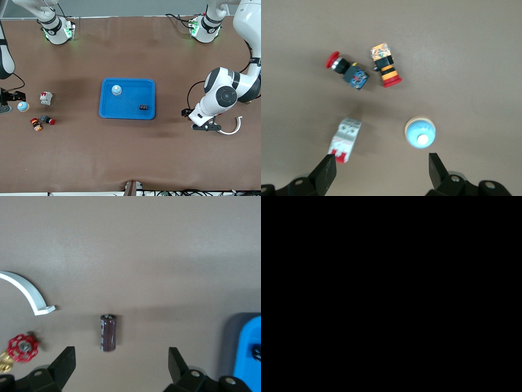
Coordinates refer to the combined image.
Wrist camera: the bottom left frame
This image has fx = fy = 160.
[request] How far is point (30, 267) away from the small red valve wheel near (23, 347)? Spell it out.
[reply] fourteen centimetres
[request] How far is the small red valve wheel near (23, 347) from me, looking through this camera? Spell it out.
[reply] twenty-eight centimetres
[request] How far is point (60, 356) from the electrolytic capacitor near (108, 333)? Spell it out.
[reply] fourteen centimetres
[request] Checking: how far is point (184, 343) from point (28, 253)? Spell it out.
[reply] thirty-three centimetres
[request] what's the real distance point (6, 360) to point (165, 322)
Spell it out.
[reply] thirty centimetres
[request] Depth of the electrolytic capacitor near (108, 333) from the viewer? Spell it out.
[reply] twenty-seven centimetres
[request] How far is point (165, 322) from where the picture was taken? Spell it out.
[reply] twenty-nine centimetres
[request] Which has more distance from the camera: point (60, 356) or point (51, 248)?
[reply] point (51, 248)
